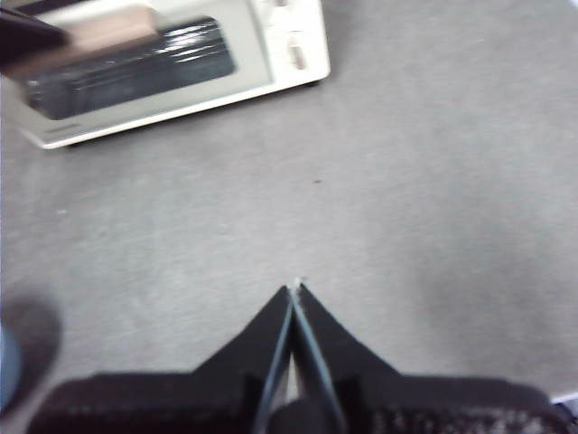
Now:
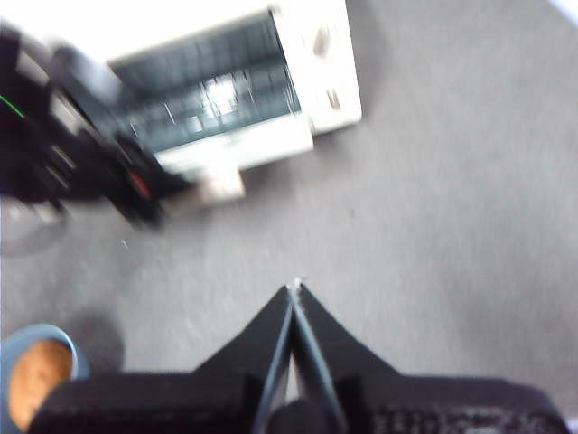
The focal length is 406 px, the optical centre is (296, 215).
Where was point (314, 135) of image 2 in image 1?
[276, 91]
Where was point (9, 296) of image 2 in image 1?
out of view
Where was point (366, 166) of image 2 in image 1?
[332, 131]
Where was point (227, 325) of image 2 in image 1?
[178, 303]
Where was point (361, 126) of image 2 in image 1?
[328, 83]
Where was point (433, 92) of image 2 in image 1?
[405, 51]
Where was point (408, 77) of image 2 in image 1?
[380, 33]
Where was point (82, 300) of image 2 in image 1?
[13, 275]
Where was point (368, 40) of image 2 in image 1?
out of view
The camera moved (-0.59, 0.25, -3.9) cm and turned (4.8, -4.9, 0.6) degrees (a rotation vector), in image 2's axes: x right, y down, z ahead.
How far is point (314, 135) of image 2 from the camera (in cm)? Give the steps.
Same point in image 1: (276, 91)
Lens distortion: small
Corrected for the turn = (276, 91) rotated by (-4.8, 4.9, -0.6) degrees = (310, 127)
Shift in y = 127 - 135 = -8 px, too small to triangulate
Depth by eye ≈ 56.7 cm
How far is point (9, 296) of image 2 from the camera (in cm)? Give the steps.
Same point in image 1: out of view, so can't triangulate
Depth by eye ≈ 53.1 cm
